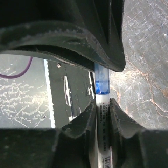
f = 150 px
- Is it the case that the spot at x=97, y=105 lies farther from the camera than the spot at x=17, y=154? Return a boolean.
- True
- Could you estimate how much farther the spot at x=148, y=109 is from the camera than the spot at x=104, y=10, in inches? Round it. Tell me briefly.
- Around 7 inches, I think.
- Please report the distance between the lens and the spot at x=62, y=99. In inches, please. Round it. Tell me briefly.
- Maybe 14 inches.
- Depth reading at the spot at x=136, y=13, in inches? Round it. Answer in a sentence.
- I'd estimate 11 inches.
